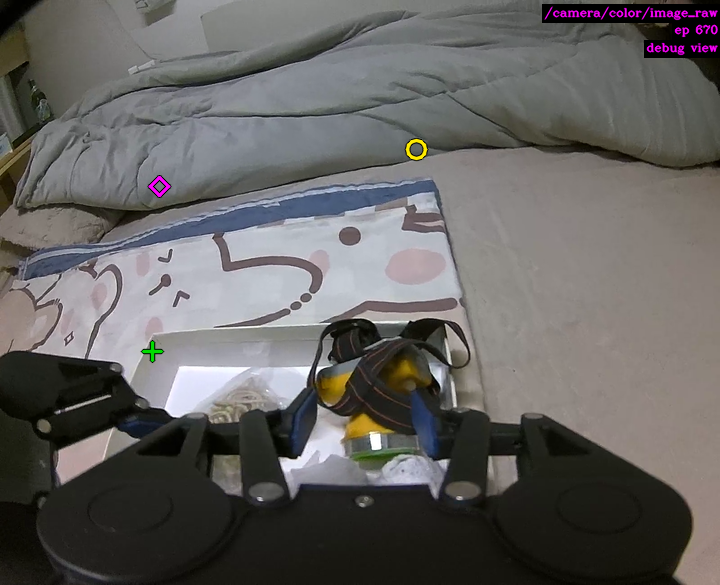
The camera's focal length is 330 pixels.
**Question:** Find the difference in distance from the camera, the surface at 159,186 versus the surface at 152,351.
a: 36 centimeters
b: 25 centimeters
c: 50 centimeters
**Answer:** b: 25 centimeters

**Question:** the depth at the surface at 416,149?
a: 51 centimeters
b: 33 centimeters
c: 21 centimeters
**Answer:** a: 51 centimeters

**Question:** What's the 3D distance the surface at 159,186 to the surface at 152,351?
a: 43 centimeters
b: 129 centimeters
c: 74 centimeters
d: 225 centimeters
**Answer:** a: 43 centimeters

